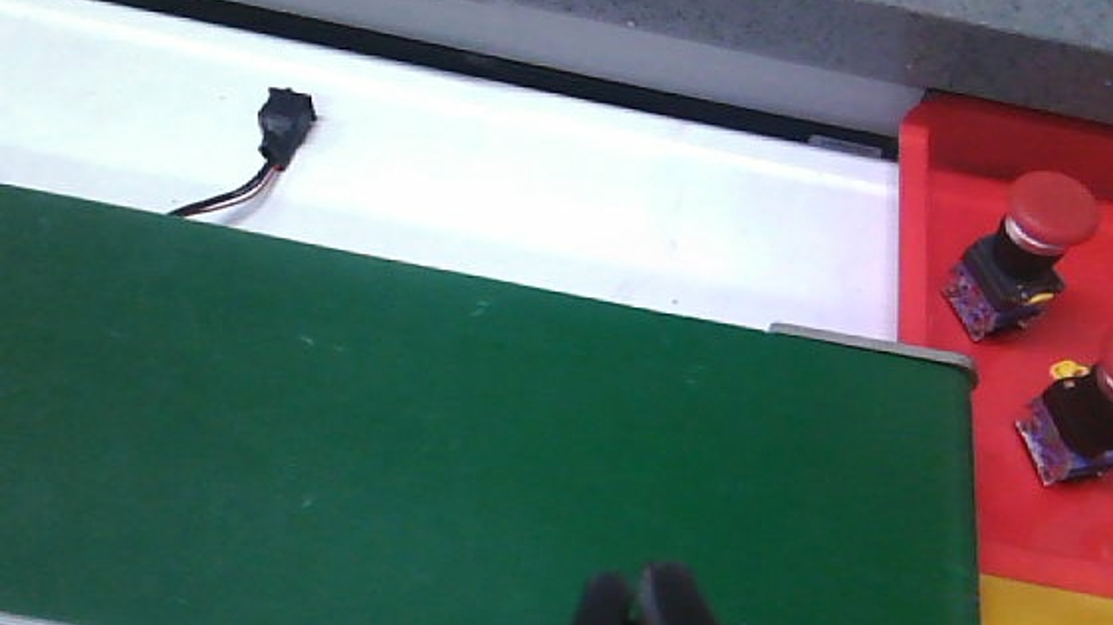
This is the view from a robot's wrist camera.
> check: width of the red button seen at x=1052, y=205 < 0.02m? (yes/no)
no
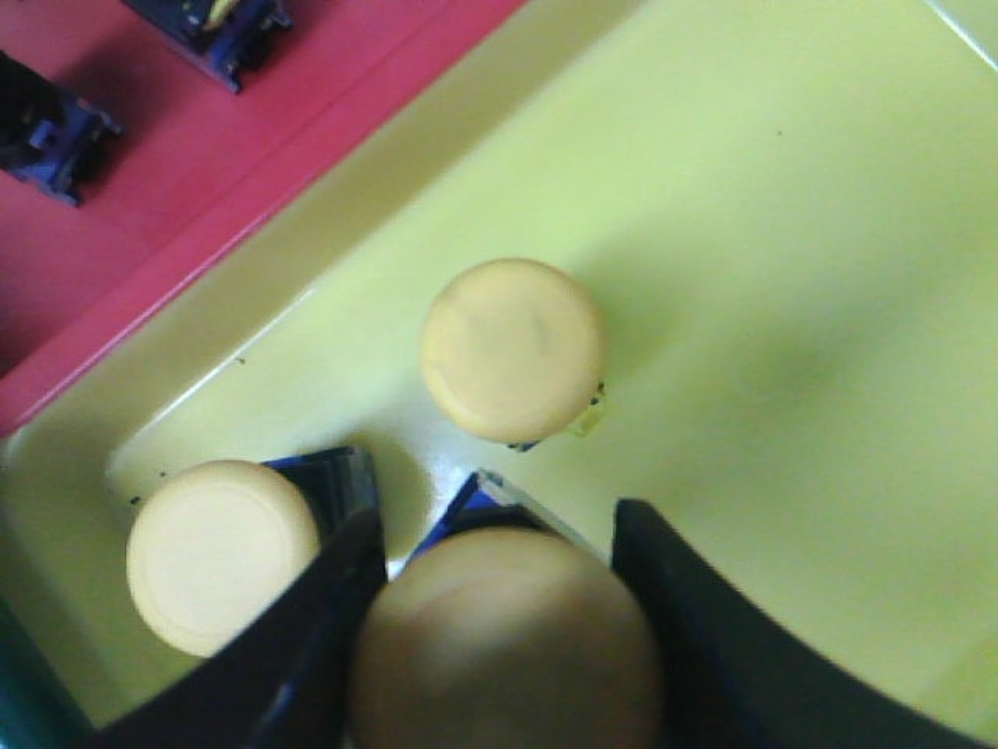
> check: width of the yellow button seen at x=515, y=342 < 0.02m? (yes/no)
no
